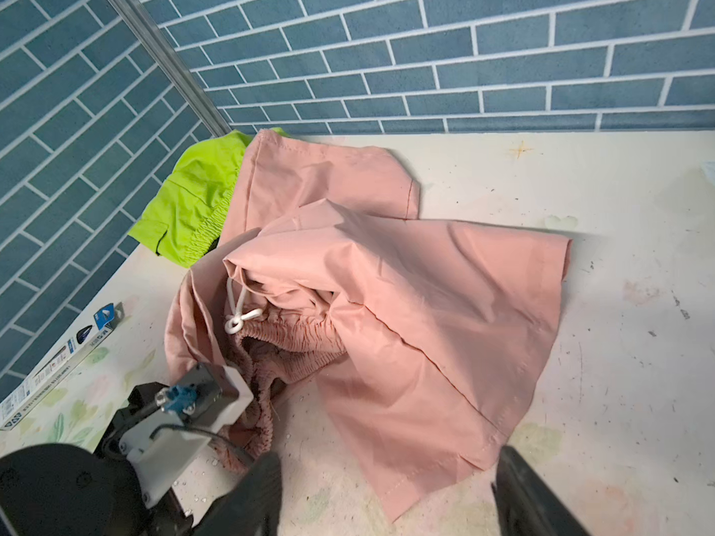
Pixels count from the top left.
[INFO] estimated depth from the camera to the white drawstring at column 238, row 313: 34 cm
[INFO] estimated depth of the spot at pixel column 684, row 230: 31 cm
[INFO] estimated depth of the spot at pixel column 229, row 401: 27 cm
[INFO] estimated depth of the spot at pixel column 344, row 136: 63 cm
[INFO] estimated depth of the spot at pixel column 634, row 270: 31 cm
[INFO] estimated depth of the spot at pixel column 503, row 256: 35 cm
